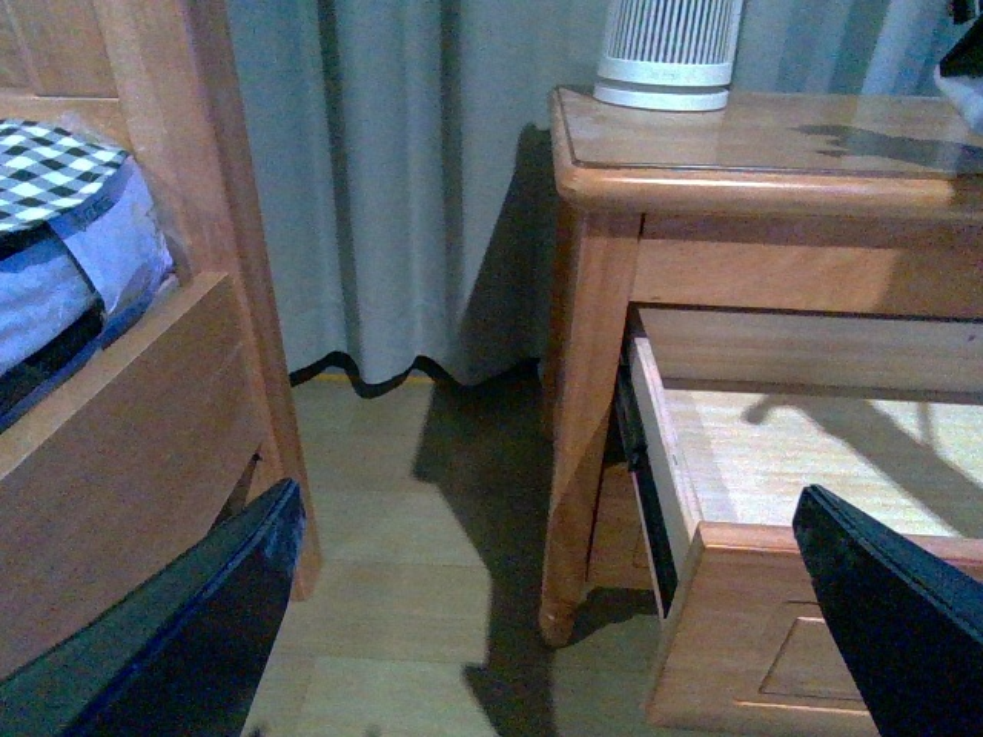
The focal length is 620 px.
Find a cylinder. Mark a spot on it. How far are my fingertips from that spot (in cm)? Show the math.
Where the fingertips would meet: at (544, 506), depth: about 10.2 cm
Cylinder: at (668, 46), depth: about 53.6 cm
Forward = object depth - fingertip depth = 53.6 - 10.2 = 43.4 cm
Right of the fingertips: about 14.8 cm
Down from the fingertips: about -31.3 cm
Distance = sqrt(forward^2 + right^2 + down^2) = sqrt(43.4^2 + 14.8^2 + (-31.3)^2) = 55.5 cm
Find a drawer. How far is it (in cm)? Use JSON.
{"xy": [676, 492], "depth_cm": 26.8}
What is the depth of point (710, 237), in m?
0.38
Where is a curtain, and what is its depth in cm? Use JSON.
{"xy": [386, 185], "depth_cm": 82.9}
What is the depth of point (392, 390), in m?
1.04
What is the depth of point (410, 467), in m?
0.87
